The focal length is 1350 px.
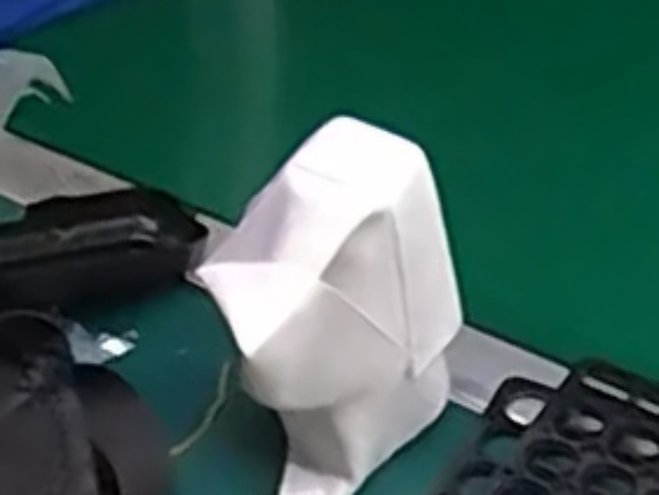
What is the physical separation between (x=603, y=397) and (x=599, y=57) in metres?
0.591

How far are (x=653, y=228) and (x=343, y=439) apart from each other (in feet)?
2.336

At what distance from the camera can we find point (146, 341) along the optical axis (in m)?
0.592

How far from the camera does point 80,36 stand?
828mm

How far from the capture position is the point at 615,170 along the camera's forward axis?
1.139 metres

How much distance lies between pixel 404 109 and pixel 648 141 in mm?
215

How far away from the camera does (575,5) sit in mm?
1047

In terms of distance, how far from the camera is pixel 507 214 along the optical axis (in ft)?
3.816

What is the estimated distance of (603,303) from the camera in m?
1.195

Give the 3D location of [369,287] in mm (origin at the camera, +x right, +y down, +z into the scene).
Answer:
(14, 14, 483)

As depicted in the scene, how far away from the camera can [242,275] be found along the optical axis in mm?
481

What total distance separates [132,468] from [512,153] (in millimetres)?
664

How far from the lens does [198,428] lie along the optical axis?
1.806 feet

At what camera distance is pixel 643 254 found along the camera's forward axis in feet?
3.840

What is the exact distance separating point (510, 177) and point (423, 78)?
0.129 metres

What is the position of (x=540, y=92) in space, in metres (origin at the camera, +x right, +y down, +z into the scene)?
(0.172, -0.126, 1.097)

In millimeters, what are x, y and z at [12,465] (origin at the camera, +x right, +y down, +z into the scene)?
(-117, 80, 501)

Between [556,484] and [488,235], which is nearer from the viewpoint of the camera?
[556,484]

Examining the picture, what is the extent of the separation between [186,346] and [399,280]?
13.3 centimetres

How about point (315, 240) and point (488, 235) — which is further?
point (488, 235)
